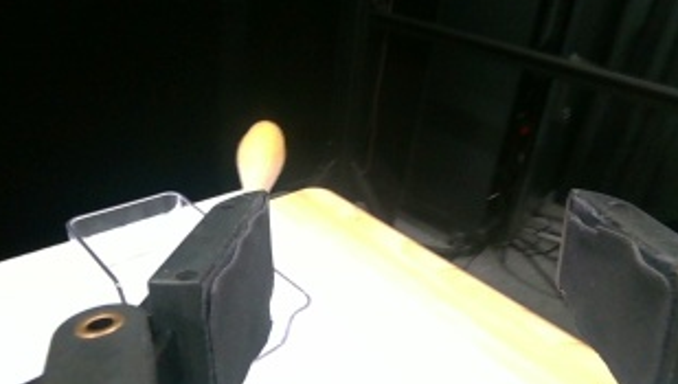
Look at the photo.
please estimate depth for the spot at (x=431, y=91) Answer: Its depth is about 1506 mm.
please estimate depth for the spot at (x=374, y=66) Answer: Its depth is about 1303 mm.
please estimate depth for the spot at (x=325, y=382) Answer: Its depth is about 302 mm.
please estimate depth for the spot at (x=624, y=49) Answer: Its depth is about 1664 mm.
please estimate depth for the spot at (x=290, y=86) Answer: Its depth is about 1294 mm.
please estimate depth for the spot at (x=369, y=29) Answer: Its depth is about 1218 mm.
